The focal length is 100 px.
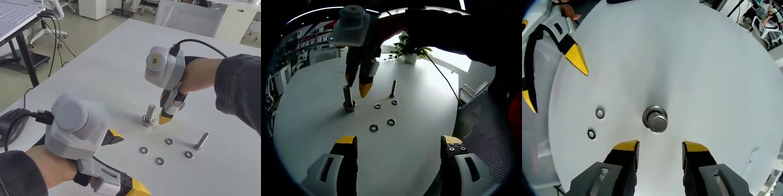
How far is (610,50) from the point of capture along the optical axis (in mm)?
169

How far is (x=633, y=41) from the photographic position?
6.77 inches

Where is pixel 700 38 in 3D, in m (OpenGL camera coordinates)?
(0.105, 0.133, -0.179)

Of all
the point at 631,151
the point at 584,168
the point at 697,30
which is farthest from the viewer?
the point at 697,30

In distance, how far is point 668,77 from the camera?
16.6cm

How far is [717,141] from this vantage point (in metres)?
0.158

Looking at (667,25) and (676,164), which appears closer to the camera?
(676,164)

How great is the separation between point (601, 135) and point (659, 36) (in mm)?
215

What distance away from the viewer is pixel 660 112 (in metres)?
0.142

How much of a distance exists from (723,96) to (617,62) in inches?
8.34

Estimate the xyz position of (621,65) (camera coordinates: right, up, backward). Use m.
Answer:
(-0.055, 0.056, -0.166)

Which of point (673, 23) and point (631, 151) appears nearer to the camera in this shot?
point (631, 151)

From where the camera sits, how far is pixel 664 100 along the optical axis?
16.3 centimetres

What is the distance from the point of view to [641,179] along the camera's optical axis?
0.476ft

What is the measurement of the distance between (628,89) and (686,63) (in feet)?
0.369

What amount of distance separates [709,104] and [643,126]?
12.2 cm

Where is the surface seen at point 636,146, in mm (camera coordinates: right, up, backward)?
(-16, -47, -91)

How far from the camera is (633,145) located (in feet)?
0.303

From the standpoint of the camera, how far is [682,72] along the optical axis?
0.168 m

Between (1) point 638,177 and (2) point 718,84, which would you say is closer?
(1) point 638,177

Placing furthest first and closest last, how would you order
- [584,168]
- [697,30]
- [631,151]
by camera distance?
[697,30]
[584,168]
[631,151]

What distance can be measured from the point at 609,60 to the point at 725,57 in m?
0.248

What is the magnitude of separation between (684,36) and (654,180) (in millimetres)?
295
